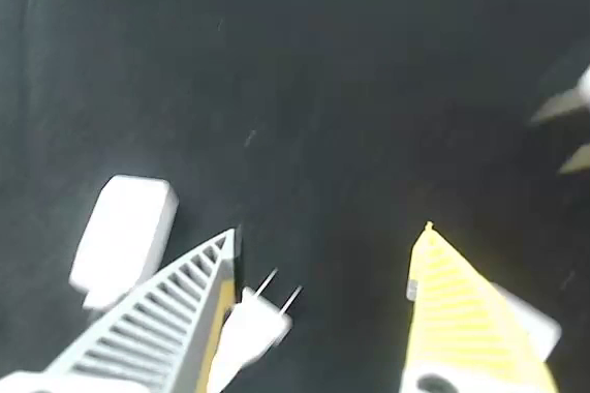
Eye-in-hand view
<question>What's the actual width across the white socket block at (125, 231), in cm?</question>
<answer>3.6 centimeters</answer>
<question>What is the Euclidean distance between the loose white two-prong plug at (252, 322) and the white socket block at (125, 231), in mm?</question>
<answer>67 millimeters</answer>
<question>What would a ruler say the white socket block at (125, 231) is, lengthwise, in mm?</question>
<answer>60 millimeters</answer>
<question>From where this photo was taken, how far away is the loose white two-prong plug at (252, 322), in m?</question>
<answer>0.196 meters</answer>
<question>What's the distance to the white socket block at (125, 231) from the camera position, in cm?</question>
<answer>20.6 centimeters</answer>
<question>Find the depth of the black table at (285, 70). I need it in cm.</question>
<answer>27.1 centimeters</answer>
